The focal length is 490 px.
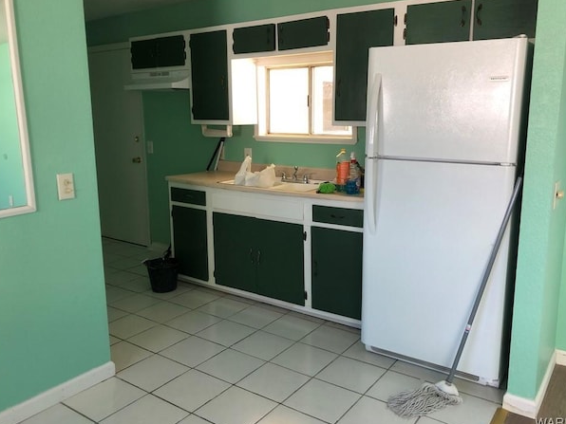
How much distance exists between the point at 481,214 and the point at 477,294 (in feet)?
1.29

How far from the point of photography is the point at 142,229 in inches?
201

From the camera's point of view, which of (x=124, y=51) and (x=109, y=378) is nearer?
(x=109, y=378)

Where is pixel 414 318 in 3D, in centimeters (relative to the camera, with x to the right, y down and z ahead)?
(71, 57, 261)

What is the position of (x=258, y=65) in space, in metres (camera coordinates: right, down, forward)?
(-0.19, -1.16, 3.85)

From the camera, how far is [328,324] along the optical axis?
324 cm

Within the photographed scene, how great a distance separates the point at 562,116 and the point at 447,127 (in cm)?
48

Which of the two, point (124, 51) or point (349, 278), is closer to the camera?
point (349, 278)

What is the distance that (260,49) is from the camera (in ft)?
11.4

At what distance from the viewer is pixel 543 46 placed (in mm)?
1987

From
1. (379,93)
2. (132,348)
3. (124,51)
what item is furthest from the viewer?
(124,51)

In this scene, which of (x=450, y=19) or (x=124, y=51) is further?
(x=124, y=51)

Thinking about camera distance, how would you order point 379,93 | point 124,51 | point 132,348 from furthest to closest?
point 124,51
point 132,348
point 379,93

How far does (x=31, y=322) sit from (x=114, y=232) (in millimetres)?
3276

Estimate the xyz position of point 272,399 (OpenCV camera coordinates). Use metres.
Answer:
(-0.05, 0.93, 2.41)

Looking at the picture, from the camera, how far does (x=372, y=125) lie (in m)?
2.53

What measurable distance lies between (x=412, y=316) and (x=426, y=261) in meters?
0.33

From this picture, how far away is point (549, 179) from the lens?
2.06 m

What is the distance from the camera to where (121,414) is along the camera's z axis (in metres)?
2.31

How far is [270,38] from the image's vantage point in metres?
3.42

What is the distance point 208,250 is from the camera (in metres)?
3.79

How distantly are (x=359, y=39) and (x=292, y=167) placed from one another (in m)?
1.15

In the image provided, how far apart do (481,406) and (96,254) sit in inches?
80.5
